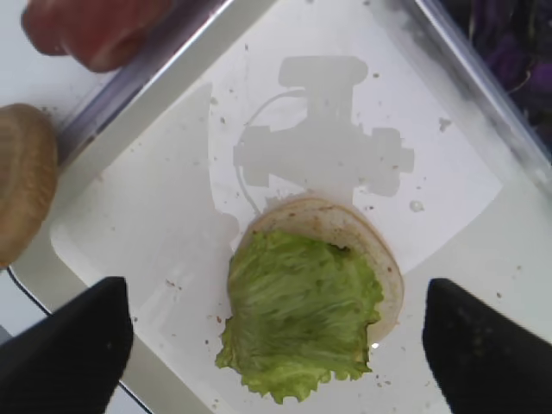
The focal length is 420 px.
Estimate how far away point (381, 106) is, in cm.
20.2
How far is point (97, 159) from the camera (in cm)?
21.3
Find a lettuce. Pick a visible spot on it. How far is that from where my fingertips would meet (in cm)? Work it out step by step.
Where the fingertips would meet: at (277, 310), depth ~ 11.9 cm
Lettuce: at (305, 295), depth ~ 19.3 cm
Forward = object depth - fingertip depth = 19.3 - 11.9 = 7.4 cm
Right of the fingertips ~ 1.3 cm
Down from the fingertips ~ 1.4 cm
Distance = sqrt(forward**2 + right**2 + down**2) = sqrt(7.4**2 + 1.3**2 + 1.4**2) = 7.6 cm
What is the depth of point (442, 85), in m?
0.196
